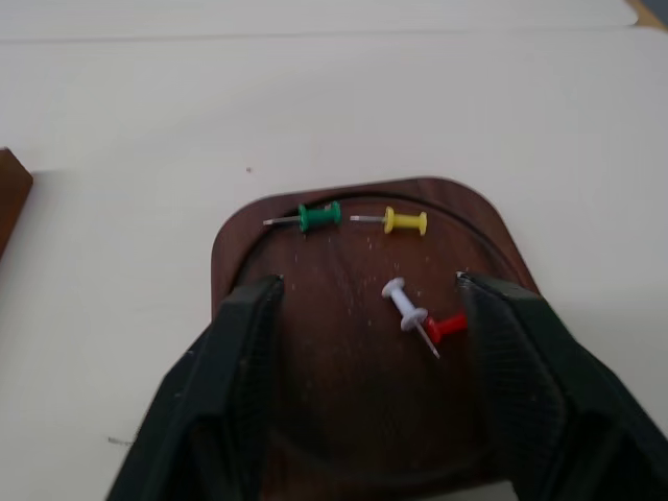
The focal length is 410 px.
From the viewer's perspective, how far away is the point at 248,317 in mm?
75

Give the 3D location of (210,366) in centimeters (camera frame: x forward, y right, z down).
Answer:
(6.5, -1.9, 1.8)

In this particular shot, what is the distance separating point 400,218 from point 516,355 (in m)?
0.078

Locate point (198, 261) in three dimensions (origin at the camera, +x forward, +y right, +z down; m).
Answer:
(0.137, -0.044, 0.003)

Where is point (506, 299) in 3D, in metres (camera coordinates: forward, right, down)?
(0.079, 0.034, 0.009)

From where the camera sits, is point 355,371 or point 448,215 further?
point 448,215

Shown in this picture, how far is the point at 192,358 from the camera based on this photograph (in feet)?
0.224

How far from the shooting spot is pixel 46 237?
0.458 ft

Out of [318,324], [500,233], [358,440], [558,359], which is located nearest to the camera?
[558,359]

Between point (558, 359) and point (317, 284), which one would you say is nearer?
point (558, 359)

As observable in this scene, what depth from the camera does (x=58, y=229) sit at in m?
0.142

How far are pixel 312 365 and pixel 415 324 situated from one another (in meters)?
0.032

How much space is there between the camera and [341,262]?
13.6cm

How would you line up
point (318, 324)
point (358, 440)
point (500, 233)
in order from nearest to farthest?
point (358, 440), point (318, 324), point (500, 233)

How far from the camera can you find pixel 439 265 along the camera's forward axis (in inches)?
5.38

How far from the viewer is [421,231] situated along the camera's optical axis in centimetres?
14.3

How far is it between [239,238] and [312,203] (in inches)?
1.16

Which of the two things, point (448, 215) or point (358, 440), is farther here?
point (448, 215)

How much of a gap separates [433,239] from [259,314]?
8.3cm

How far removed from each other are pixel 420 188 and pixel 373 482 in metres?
0.101

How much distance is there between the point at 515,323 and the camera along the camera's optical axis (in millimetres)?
73

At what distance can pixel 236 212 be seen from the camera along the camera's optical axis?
146mm

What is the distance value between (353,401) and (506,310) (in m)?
0.050
